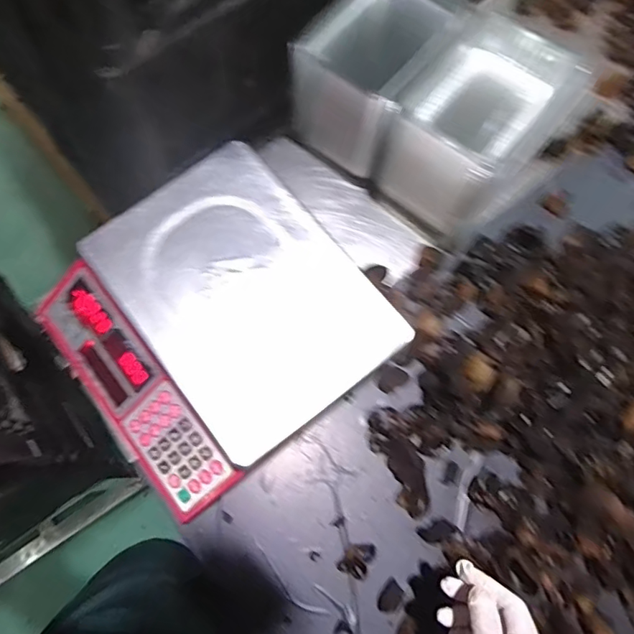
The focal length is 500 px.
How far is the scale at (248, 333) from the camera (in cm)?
55.1
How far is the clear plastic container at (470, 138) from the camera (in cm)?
58.5
